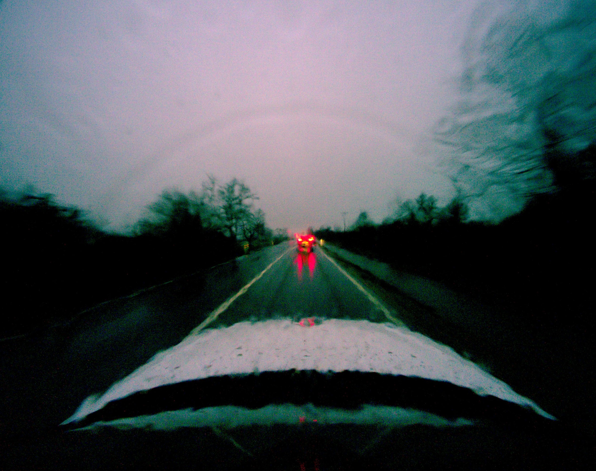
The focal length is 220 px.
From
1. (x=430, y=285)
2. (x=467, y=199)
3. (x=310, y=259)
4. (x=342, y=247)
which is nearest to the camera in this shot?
(x=430, y=285)

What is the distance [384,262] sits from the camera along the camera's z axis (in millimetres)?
13736

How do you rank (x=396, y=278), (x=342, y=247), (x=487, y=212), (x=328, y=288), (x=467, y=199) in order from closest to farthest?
(x=328, y=288) < (x=396, y=278) < (x=467, y=199) < (x=487, y=212) < (x=342, y=247)

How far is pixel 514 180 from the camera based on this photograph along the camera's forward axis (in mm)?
11484

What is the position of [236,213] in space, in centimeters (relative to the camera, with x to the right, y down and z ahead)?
(-823, -260, 2811)

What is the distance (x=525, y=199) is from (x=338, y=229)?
33.0 m

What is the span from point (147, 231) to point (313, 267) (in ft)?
45.6

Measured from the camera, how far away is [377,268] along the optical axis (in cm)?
1113

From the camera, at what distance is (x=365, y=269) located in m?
10.4

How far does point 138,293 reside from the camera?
23.0ft

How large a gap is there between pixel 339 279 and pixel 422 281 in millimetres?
2970

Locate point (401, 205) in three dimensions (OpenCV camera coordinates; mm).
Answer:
(7083, -2033, 15874)

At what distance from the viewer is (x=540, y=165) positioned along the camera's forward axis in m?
10.7

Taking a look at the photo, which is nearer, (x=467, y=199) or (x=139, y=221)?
(x=467, y=199)

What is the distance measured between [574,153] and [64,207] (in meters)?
20.7

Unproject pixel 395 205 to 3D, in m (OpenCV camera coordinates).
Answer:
(6.55, -1.97, 15.66)

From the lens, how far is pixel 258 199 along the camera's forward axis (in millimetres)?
27705

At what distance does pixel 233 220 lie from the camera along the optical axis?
29419mm

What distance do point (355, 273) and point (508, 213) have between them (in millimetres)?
12031

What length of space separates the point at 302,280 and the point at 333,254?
1123 centimetres

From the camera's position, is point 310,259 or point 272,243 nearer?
point 310,259

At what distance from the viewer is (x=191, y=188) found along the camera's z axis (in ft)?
53.7

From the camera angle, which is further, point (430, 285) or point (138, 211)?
point (138, 211)
